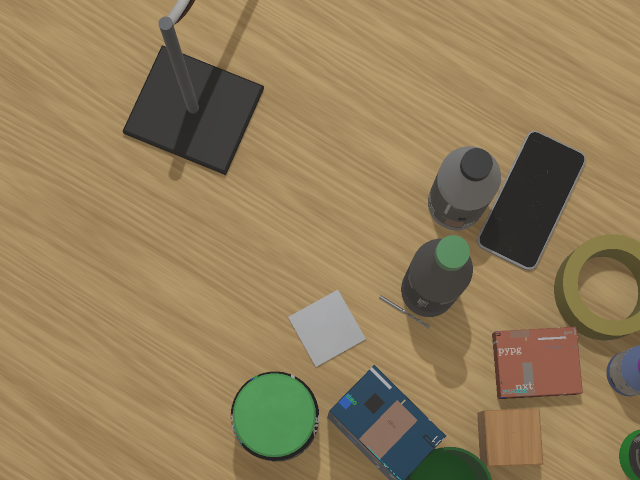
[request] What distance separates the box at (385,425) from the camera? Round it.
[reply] 1.1 m
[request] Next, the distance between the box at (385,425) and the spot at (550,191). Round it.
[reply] 0.4 m
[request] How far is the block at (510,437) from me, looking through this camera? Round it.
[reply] 1.2 m
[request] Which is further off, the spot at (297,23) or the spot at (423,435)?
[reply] the spot at (297,23)
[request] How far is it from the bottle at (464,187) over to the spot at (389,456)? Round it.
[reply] 0.3 m
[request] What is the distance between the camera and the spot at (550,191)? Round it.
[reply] 1.3 m
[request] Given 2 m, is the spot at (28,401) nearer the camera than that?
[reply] yes
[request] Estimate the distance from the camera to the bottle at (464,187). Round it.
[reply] 1.2 m
